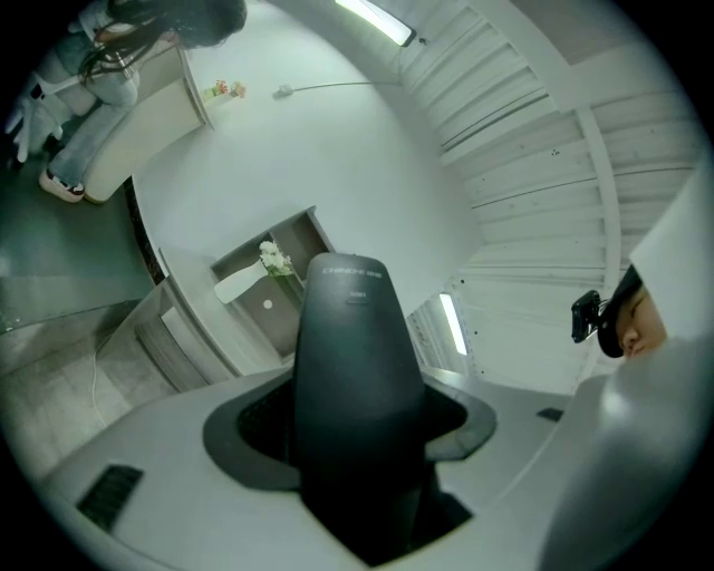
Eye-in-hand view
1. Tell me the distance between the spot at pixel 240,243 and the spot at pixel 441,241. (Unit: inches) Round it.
around 58 inches
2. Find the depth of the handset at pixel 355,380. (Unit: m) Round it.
around 0.07 meters
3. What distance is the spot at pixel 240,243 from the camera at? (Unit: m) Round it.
around 0.81 meters
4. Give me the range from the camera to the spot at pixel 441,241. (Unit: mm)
around 1330 millimeters
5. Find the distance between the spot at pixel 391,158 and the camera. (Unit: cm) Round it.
around 111 centimeters
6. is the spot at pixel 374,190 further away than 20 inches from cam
yes
